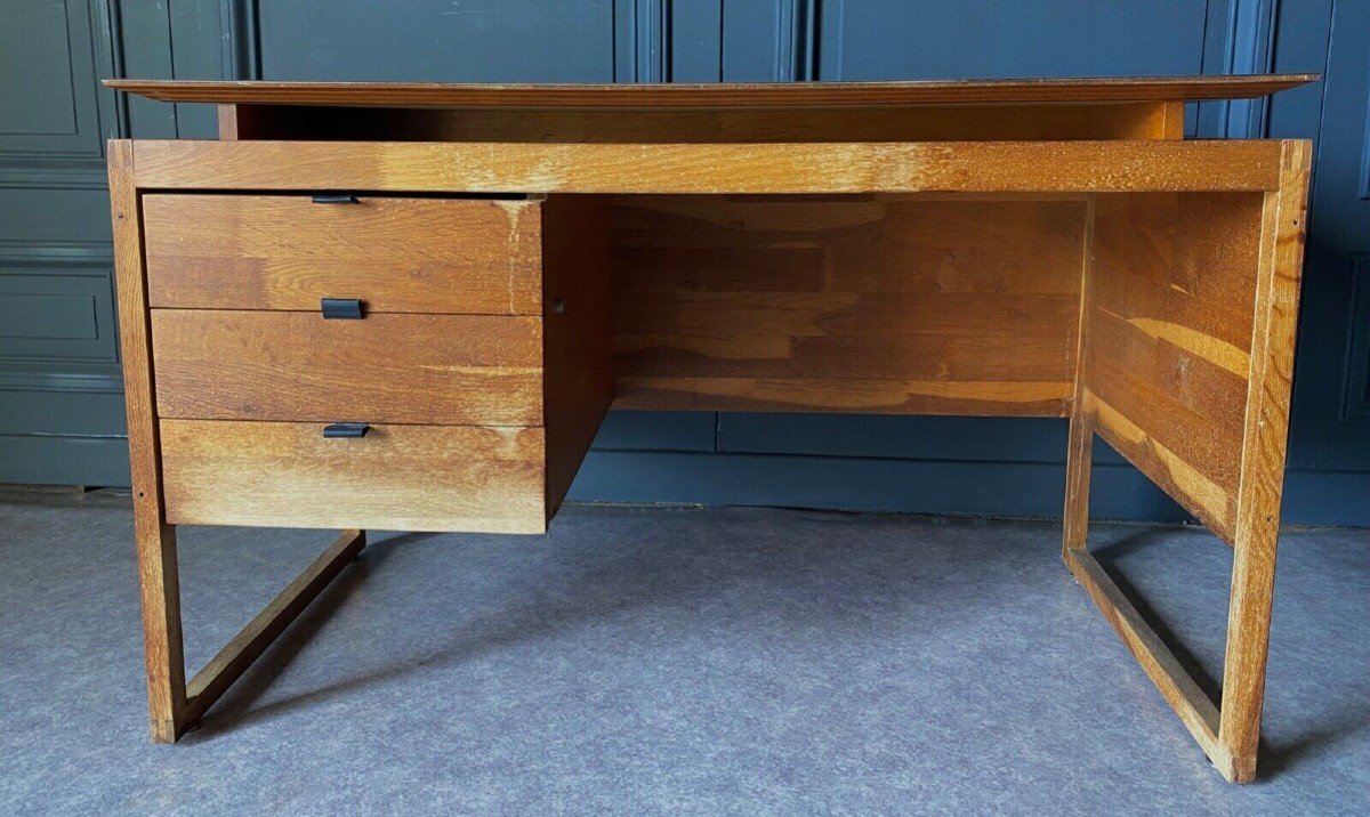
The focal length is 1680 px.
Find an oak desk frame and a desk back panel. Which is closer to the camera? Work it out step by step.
Oak desk frame: pixel (899, 158), depth ≈ 177.6 cm
Desk back panel: pixel (847, 302), depth ≈ 249.6 cm
Compare the depths: 177.6 < 249.6
Closer: oak desk frame
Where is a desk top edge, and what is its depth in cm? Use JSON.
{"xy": [712, 90], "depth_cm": 179.3}
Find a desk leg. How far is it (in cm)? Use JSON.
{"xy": [1200, 414], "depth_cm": 198.4}
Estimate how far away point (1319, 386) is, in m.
2.709
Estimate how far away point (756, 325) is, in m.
2.521
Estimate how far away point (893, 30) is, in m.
2.623
